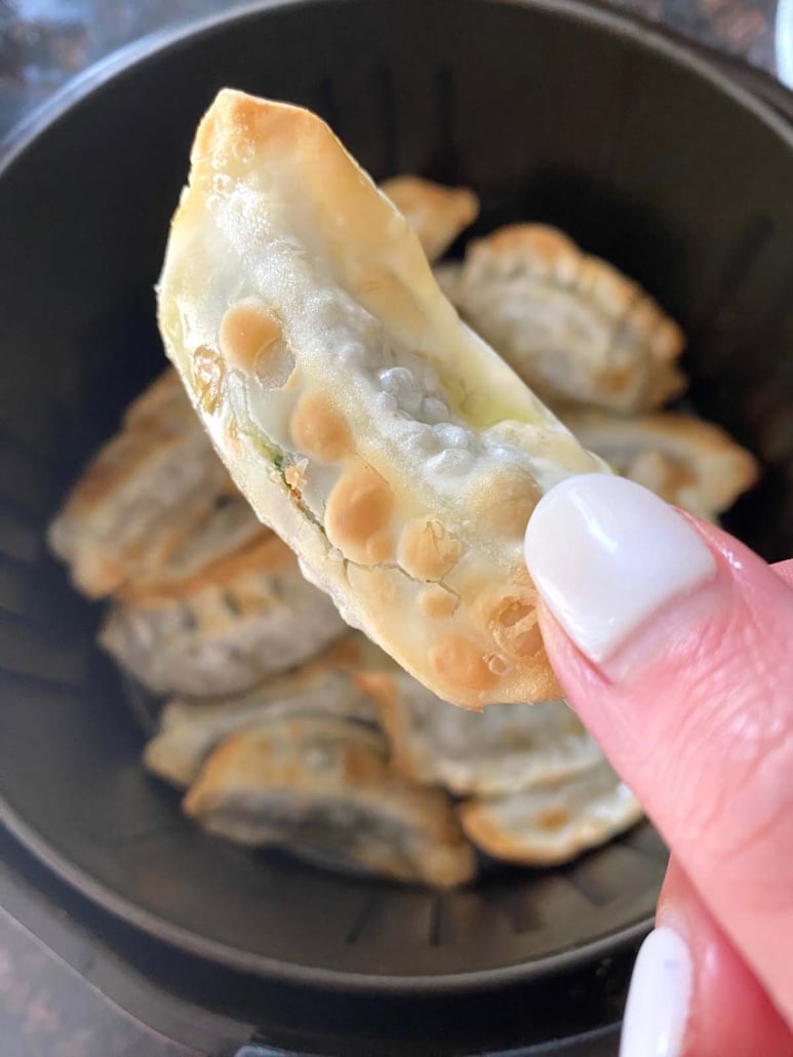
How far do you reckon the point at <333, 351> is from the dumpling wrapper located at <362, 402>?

6 millimeters.

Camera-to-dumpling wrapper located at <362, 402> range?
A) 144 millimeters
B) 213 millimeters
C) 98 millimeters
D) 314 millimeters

A

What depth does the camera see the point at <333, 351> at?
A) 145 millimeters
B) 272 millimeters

A

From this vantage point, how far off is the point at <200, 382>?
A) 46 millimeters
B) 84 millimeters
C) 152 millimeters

C

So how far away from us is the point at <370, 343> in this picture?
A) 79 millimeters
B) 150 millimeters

B

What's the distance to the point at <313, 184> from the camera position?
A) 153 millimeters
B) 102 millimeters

A

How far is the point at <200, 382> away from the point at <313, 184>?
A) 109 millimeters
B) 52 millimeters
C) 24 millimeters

C

